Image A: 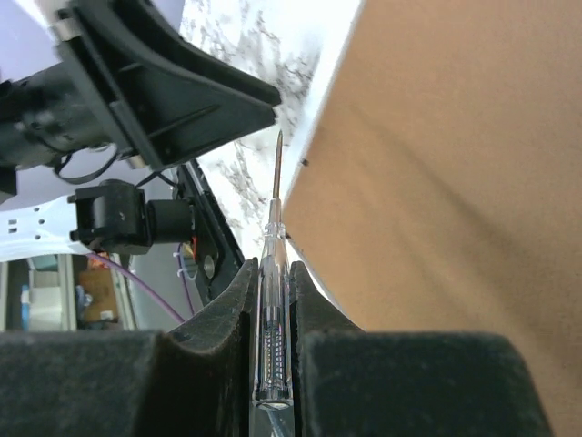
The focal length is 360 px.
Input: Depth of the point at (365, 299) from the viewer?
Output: The depth of the point at (365, 299) is 22.6 cm.
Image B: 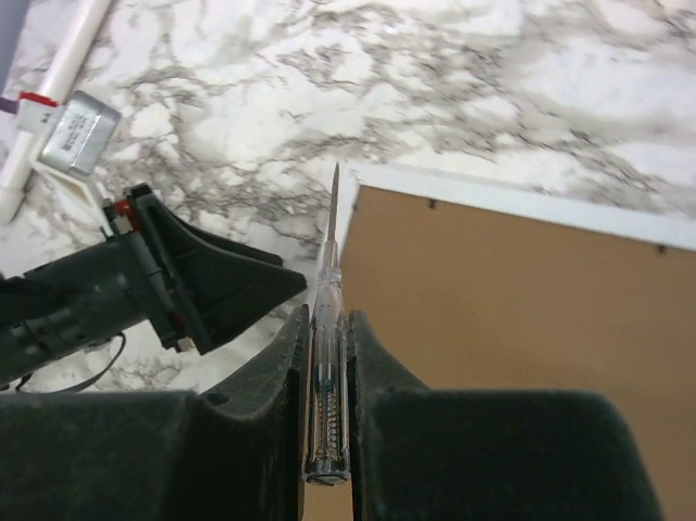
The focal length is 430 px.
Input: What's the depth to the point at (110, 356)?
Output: Measured from the camera, the point at (110, 356) is 43.6 cm away.
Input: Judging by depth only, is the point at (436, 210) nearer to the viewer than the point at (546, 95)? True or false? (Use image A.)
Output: false
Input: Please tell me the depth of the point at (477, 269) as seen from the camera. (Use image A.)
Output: The point at (477, 269) lies at roughly 16.6 cm from the camera.
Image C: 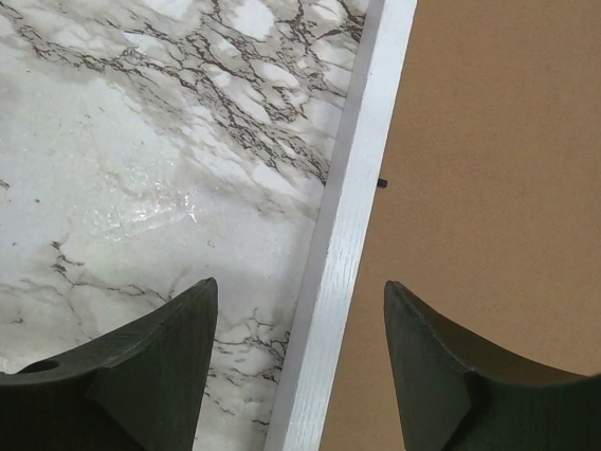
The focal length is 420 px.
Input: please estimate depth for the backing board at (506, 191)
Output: Relative to the camera, the backing board at (506, 191) sits at a depth of 23.6 cm.
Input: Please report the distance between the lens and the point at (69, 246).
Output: The point at (69, 246) lies at roughly 18.6 cm from the camera.
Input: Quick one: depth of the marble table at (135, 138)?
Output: Looking through the camera, the marble table at (135, 138) is about 19.7 cm away.
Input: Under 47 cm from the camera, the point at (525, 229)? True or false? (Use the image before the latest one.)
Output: true
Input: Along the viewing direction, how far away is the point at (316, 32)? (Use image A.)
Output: The point at (316, 32) appears at a camera distance of 28.2 cm.
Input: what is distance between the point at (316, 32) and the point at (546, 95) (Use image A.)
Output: Taking depth into account, the point at (316, 32) and the point at (546, 95) are 19.3 cm apart.
